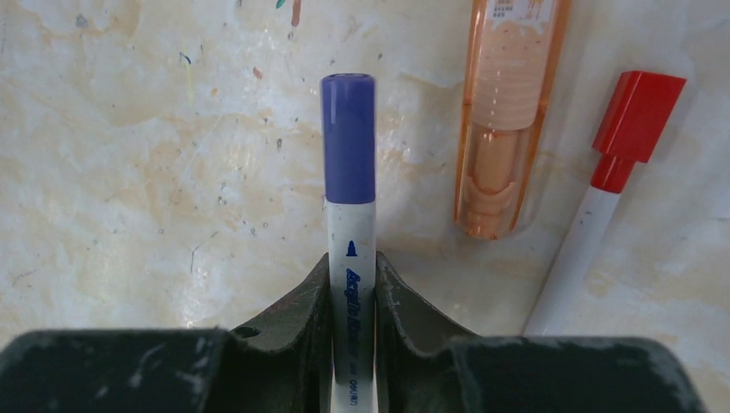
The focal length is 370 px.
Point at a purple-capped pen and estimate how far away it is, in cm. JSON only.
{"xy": [349, 173], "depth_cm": 9.0}
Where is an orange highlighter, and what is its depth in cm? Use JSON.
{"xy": [504, 130], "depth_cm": 11.3}
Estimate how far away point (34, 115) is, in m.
0.19
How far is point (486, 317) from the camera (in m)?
0.14
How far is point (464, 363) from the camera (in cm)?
3.5
